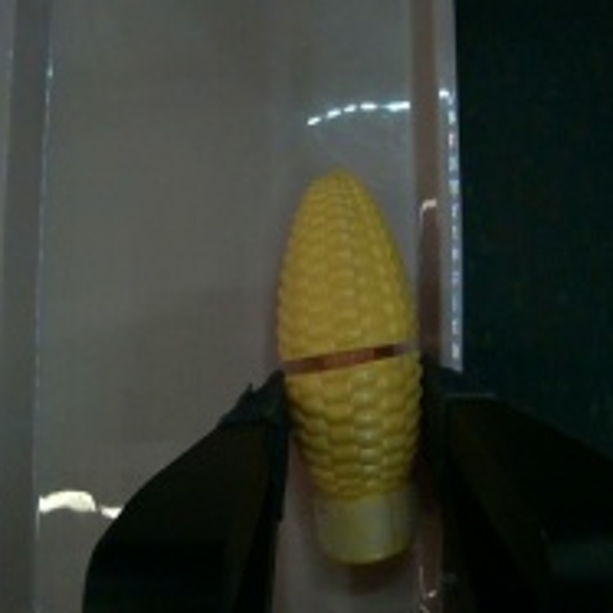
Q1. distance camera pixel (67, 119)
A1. I'd estimate 17.4 centimetres.

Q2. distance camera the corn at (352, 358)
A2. I'd estimate 12.7 centimetres.

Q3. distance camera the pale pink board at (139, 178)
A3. I'd estimate 16.9 centimetres.

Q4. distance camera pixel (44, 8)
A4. I'd estimate 17.8 centimetres.

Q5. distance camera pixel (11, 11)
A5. I'd estimate 17.1 centimetres.

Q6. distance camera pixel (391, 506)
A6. I'd estimate 12.9 centimetres.

